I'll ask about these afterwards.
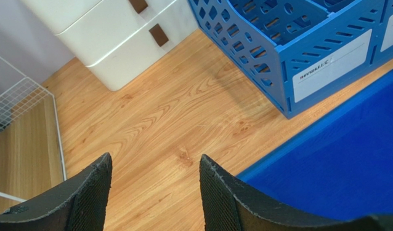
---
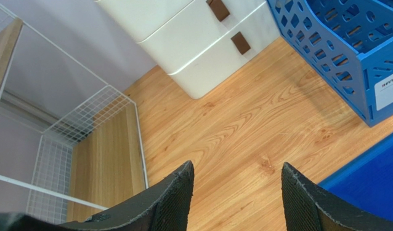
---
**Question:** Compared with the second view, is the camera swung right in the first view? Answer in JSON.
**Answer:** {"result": "yes"}

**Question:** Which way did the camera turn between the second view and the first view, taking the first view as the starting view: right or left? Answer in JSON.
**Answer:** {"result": "left"}

